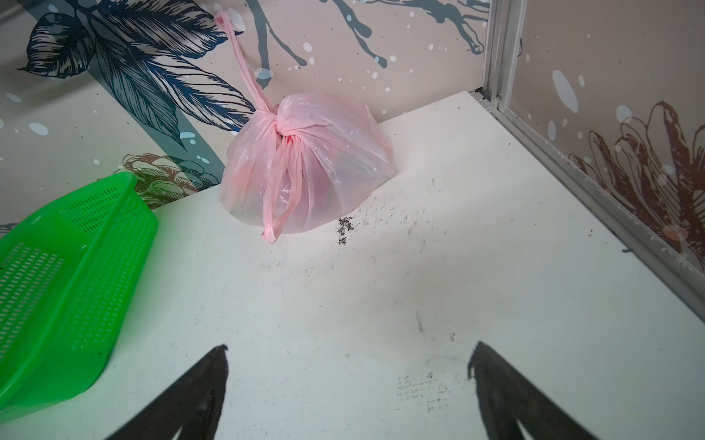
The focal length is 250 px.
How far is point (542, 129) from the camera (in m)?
0.415
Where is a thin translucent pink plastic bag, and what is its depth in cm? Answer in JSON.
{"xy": [309, 153], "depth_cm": 33.2}
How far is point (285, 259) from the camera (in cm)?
36.6
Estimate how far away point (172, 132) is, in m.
0.476
